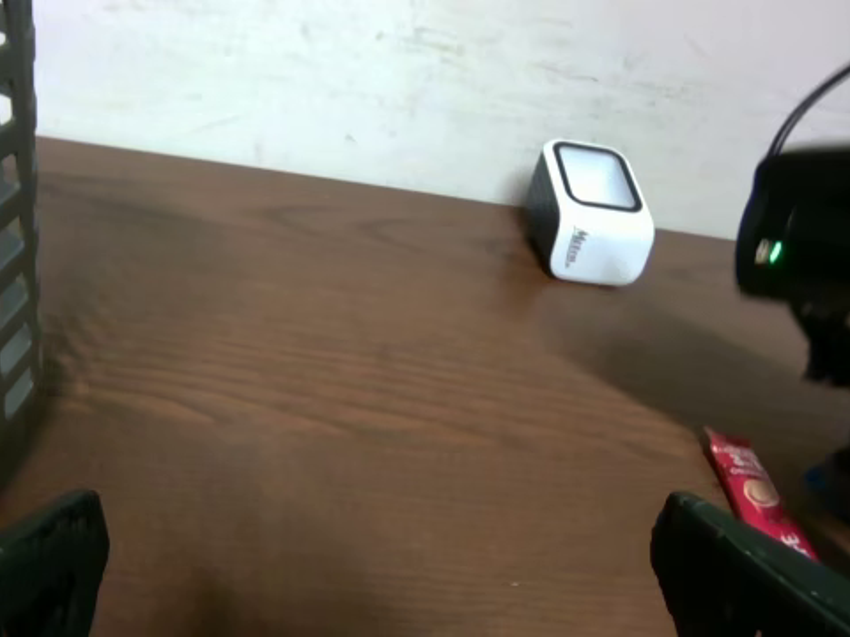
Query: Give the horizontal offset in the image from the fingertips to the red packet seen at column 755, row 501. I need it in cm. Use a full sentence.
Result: The sideways correction needed to align the end effector with the red packet seen at column 755, row 501 is 20.8cm to the right.
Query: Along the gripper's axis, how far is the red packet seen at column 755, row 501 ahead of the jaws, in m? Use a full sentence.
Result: The red packet seen at column 755, row 501 lies ahead of the gripper tips, along the gripper axis, by 0.166m.
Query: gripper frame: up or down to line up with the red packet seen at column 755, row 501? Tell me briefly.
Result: Shift down.
